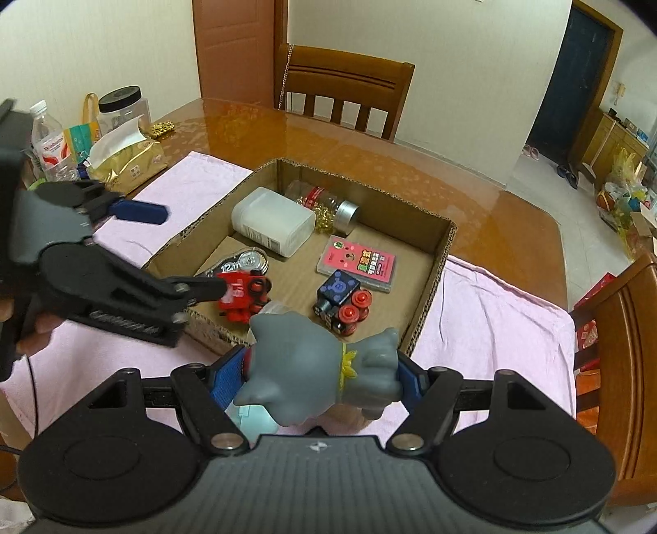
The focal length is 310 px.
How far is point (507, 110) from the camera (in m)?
1.421
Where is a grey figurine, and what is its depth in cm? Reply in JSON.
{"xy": [302, 369], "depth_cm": 11.1}
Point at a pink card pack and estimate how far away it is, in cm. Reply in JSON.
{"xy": [370, 265], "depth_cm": 34.6}
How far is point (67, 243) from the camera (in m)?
0.129
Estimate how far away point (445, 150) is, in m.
1.875
